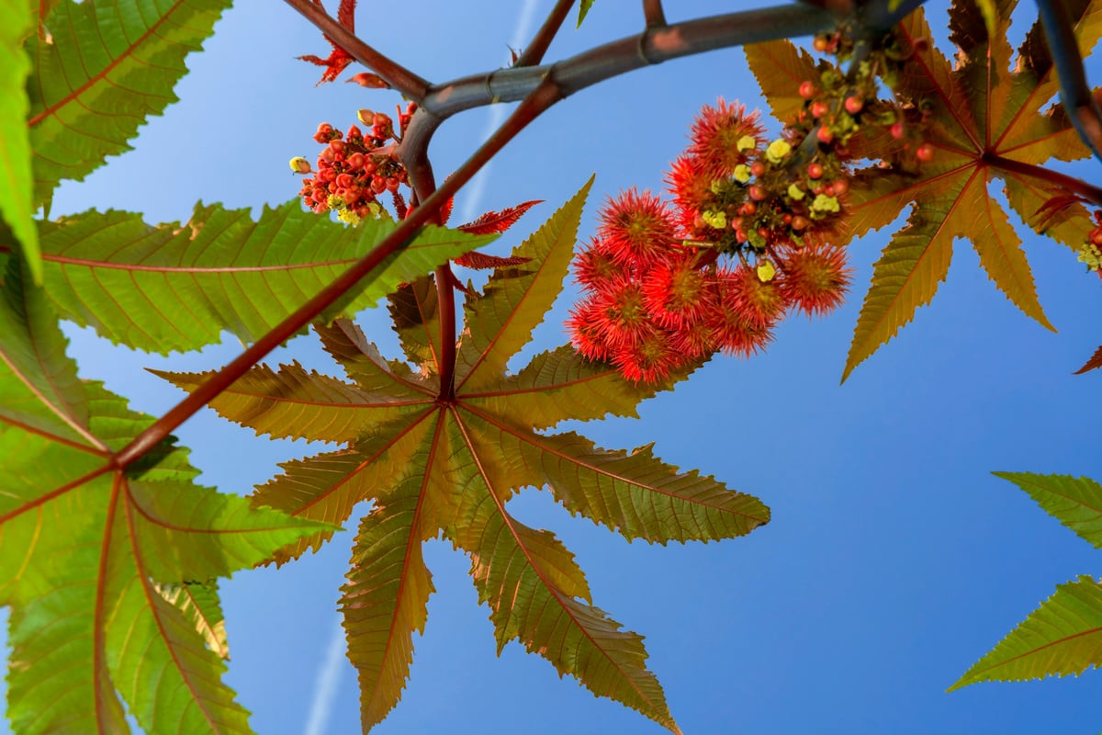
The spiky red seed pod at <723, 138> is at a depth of 32 centimeters.
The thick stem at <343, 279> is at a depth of 30 centimeters.
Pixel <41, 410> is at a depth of 31 centimeters.
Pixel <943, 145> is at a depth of 40 centimeters.
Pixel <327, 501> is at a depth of 44 centimeters.
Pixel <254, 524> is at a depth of 32 centimeters.
